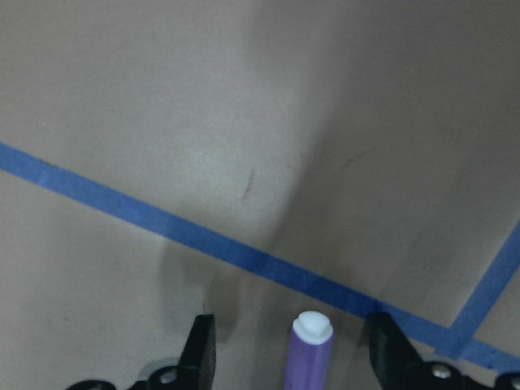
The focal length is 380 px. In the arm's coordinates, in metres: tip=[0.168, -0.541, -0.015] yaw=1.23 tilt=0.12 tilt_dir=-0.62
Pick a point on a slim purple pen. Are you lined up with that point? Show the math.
Slim purple pen: pixel (311, 332)
Where the gripper would land: (291, 331)
Error right in the image ~ 0.007 m
Error up in the image ~ 0.011 m
Image right, in the arm's axes = (cos(yaw), sin(yaw)) = (cos(1.23), sin(1.23)) = (0.334, 0.942)
Image up, in the arm's axes = (-sin(yaw), cos(yaw)) = (-0.942, 0.334)
Move = error right * image right + error up * image up = 0.007 * (0.334, 0.942) + 0.011 * (-0.942, 0.334) = (-0.008, 0.010) m
Target = tip + move = (0.168, -0.541) + (-0.008, 0.010) = (0.160, -0.531) m
Distance to move = sqrt((-0.008)**2 + 0.010**2) = 0.013 m
Lined up (within 0.02 m)? 0.013 < 0.02, so yes
